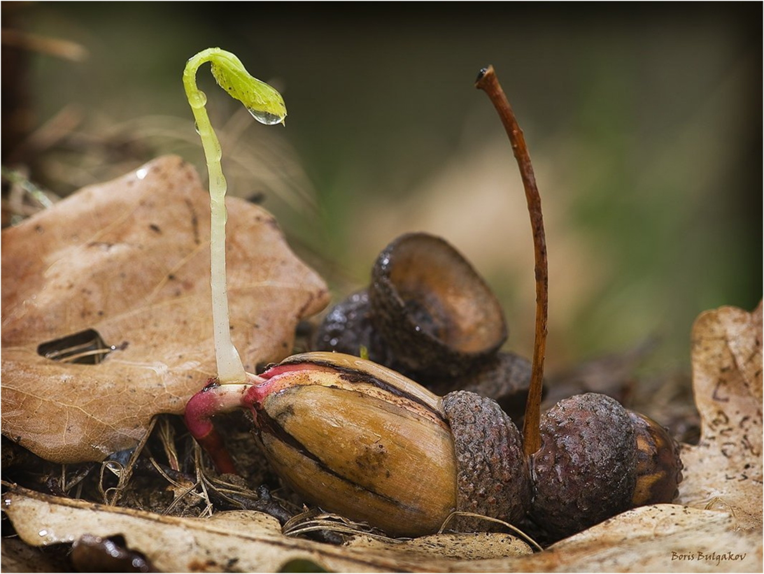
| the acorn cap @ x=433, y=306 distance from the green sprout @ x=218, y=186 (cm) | 4 |
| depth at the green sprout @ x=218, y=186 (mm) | 96 |
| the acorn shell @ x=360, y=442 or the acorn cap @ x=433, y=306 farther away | acorn cap |
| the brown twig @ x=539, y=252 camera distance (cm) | 10 |
